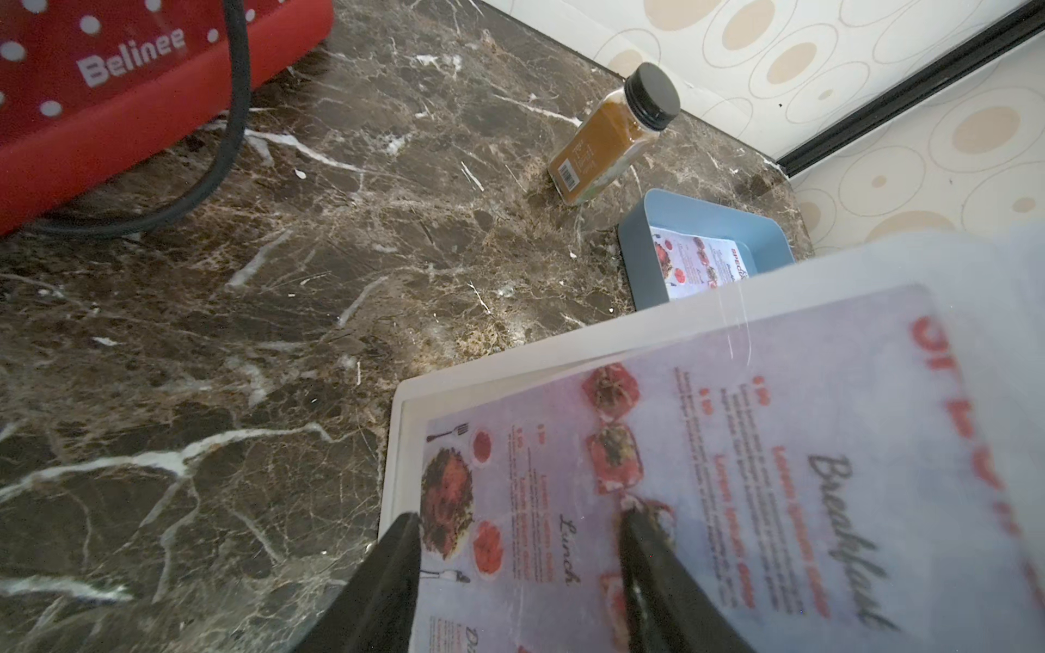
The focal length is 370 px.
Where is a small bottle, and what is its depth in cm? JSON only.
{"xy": [626, 123], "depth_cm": 26.3}
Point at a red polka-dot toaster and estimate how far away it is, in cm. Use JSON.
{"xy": [114, 71], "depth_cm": 14.6}
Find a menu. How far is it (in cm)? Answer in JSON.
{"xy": [789, 441], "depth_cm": 7.5}
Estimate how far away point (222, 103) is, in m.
0.194
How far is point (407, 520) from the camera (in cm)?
9.0
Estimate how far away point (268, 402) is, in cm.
18.1
